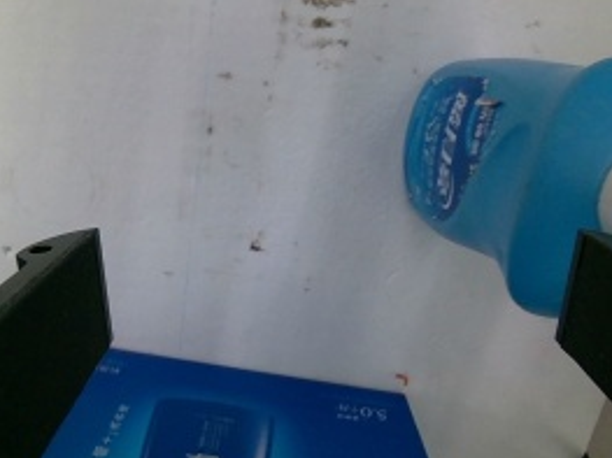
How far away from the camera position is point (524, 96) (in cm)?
17.2

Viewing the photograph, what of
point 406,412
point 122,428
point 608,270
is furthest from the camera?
point 406,412

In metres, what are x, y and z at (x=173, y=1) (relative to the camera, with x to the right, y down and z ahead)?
(-0.073, -0.125, 0.276)

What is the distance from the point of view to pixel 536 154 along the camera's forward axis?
14.9 cm

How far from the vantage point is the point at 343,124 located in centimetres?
29.8

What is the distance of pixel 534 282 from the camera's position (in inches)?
6.29

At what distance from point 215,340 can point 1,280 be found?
14.2 cm

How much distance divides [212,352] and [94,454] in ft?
0.355

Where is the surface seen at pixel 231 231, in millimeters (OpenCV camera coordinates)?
(-47, 2, 313)

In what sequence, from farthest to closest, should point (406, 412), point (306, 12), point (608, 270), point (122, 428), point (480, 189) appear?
point (406, 412) → point (306, 12) → point (122, 428) → point (480, 189) → point (608, 270)

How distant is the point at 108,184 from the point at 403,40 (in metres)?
0.192

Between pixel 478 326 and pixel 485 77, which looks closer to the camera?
pixel 485 77

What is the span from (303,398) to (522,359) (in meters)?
0.153

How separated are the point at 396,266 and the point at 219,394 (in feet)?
0.445

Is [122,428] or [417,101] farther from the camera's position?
[417,101]

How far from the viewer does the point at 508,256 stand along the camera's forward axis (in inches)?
6.45

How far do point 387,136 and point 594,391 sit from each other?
0.773 ft

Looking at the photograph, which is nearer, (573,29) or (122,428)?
(122,428)

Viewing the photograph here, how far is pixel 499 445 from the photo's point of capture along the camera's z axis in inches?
14.35

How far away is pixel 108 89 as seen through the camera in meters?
0.287

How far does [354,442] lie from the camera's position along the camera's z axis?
0.936 feet

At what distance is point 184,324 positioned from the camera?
328mm

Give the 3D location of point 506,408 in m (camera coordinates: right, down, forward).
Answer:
(0.140, 0.126, 0.356)
